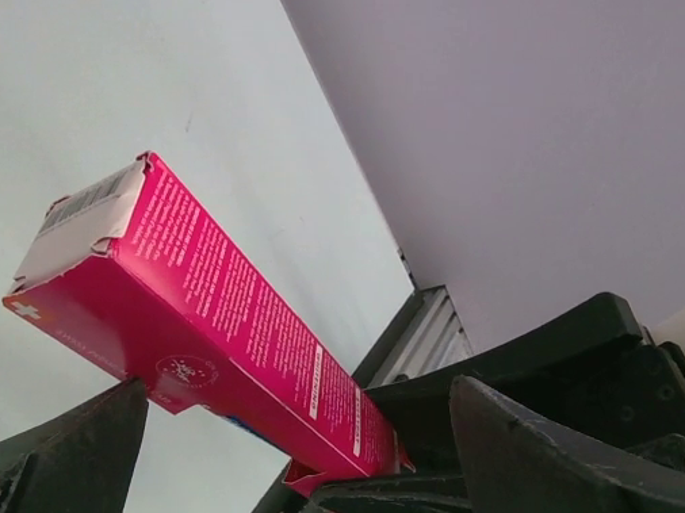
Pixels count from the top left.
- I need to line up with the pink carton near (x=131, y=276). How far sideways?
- left by 3.2 cm
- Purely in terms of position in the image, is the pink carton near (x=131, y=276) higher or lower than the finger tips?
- higher
